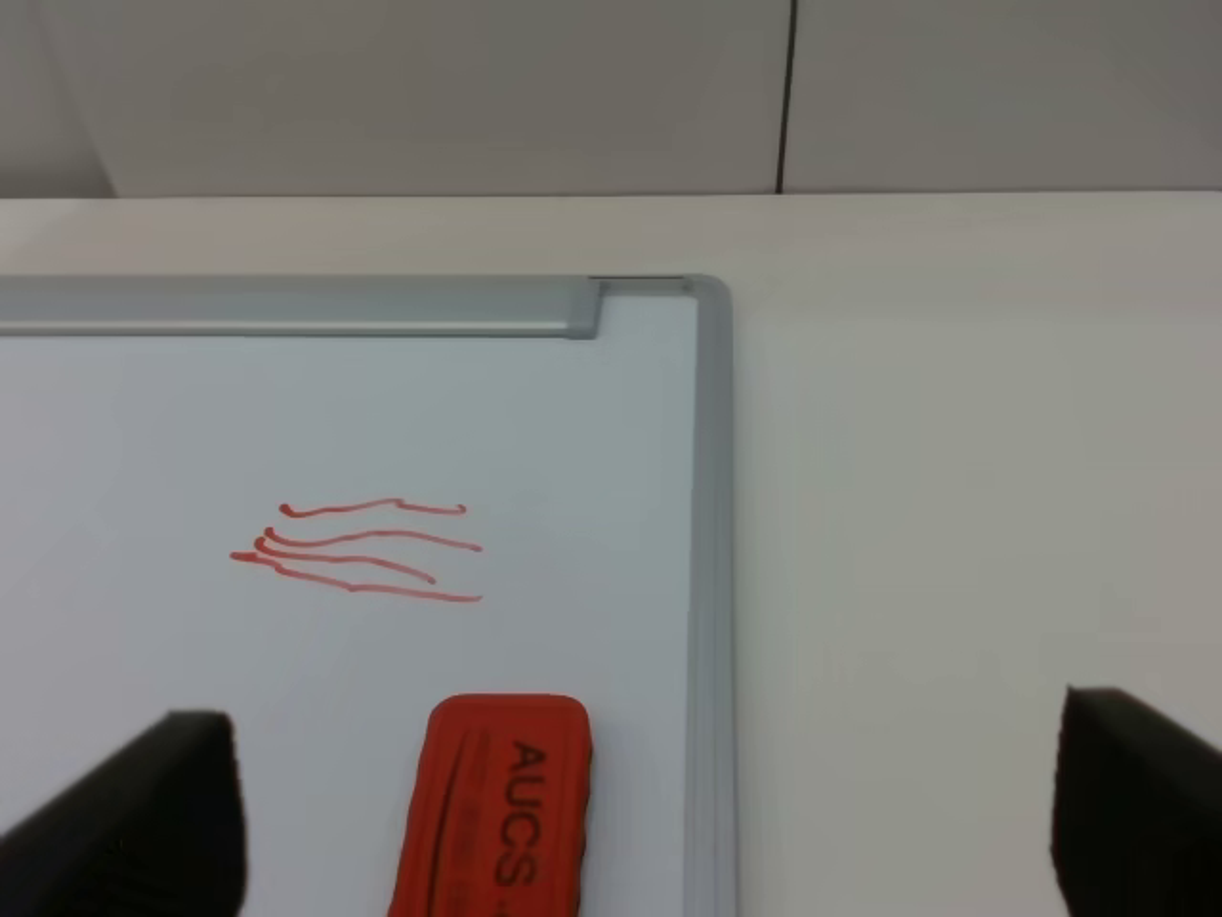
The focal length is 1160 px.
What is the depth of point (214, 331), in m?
0.61
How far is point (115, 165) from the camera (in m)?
0.71
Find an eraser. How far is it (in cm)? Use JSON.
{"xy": [493, 812], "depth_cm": 38.5}
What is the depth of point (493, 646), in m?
0.47
